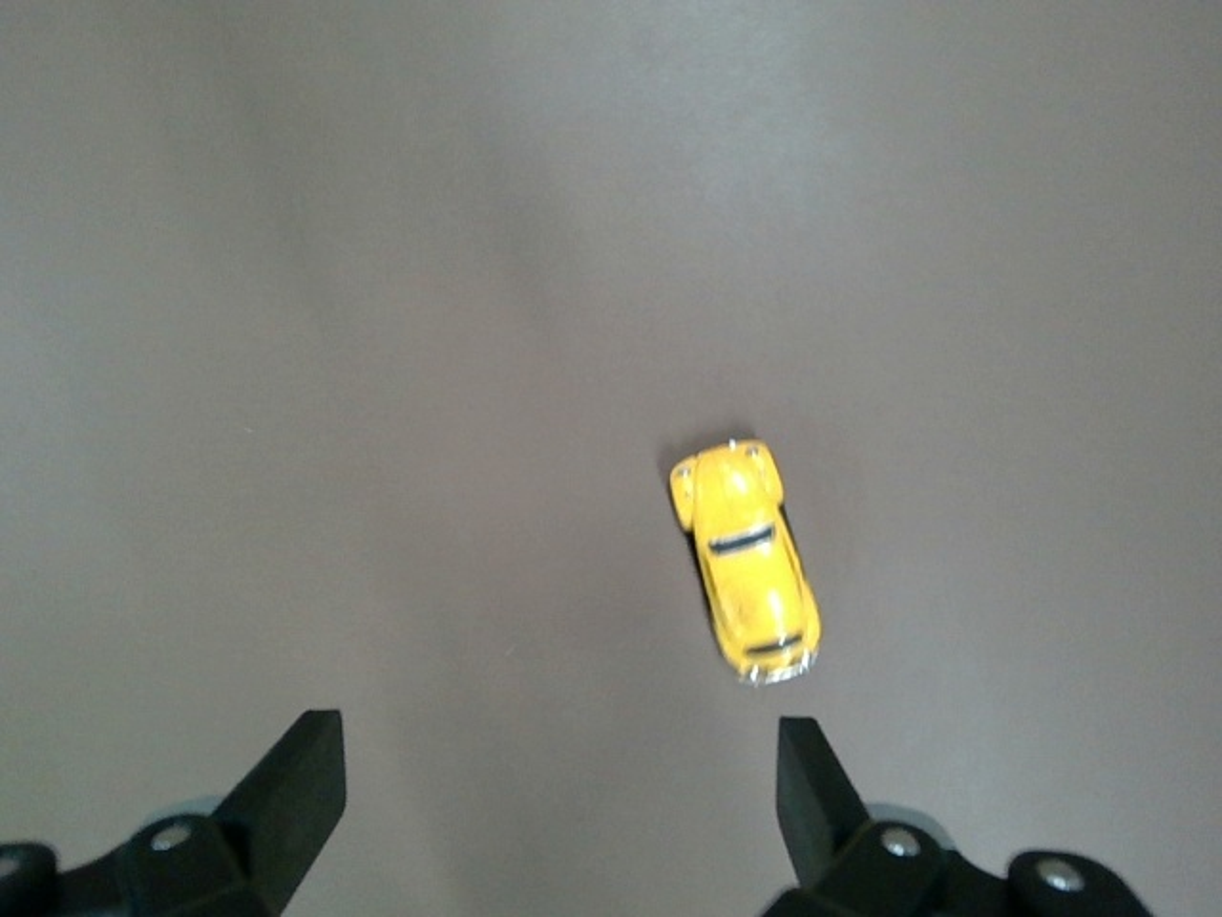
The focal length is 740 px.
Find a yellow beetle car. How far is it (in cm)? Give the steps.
Position in the image: (728, 491)
Edge pixels: (713, 448), (786, 679)
Span in pixels = √((786 - 713)² + (679 - 448)²) = 242 px
Physical span ≈ 10.9 cm
Depth = focal length · physical span / span in pixels = 740 · 10.9 / 242 = 33.3 cm
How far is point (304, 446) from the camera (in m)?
0.357
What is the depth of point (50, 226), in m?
0.351
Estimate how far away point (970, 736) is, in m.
0.354
